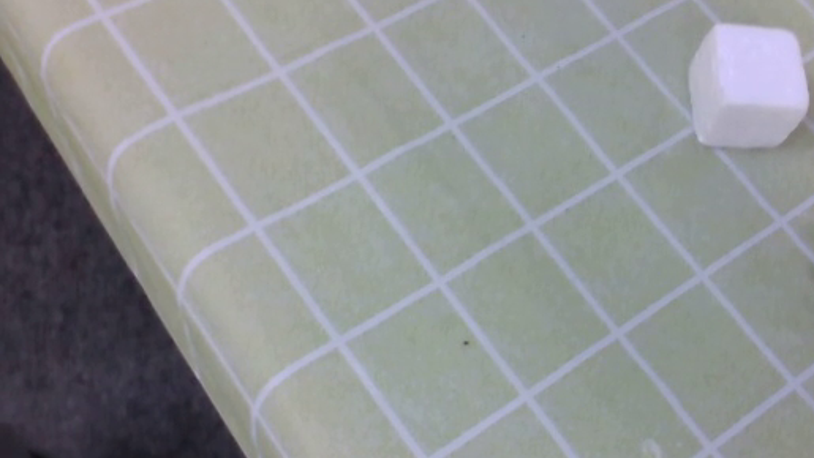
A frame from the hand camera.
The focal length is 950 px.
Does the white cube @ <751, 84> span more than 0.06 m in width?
no
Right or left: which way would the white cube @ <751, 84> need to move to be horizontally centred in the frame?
left
